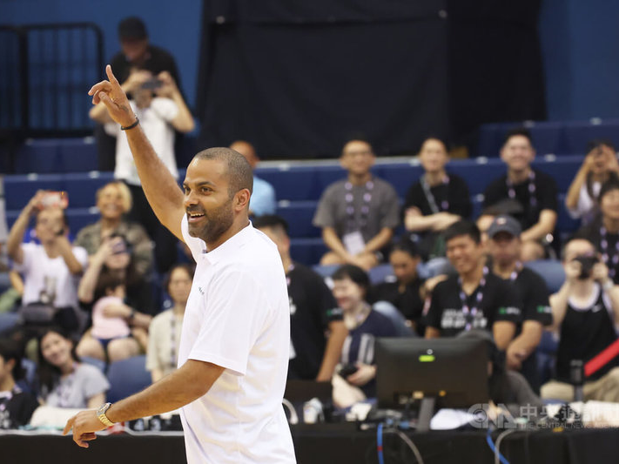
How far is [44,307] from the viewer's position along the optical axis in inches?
598

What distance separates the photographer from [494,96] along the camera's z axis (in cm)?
2282

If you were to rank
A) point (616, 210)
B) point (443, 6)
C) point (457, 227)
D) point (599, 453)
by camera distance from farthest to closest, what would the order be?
point (443, 6)
point (616, 210)
point (457, 227)
point (599, 453)

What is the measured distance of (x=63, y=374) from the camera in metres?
14.0

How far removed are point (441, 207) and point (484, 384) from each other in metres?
7.06

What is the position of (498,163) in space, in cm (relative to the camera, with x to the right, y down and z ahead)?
(175, -64, 1962)

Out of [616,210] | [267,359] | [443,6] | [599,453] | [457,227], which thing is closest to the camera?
[267,359]

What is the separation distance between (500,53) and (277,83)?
8.51 ft

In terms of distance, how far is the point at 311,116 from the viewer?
72.7 feet

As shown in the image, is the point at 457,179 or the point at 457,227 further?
the point at 457,179

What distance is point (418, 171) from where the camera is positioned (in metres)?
19.9

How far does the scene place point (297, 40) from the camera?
72.6 feet

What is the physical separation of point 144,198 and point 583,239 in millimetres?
4215

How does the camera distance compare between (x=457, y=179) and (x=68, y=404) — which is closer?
(x=68, y=404)

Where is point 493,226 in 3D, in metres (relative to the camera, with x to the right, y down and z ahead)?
(1.20, -0.03, 13.80)

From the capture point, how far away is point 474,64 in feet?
73.5

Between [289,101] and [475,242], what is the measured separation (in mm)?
9336

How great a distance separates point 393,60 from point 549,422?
11.6 m

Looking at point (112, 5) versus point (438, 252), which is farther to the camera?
point (112, 5)

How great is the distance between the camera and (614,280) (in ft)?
51.4

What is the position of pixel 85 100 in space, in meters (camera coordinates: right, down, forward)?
(-2.64, -1.55, 24.95)

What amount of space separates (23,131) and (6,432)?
12.7m

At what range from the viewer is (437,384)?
35.7ft
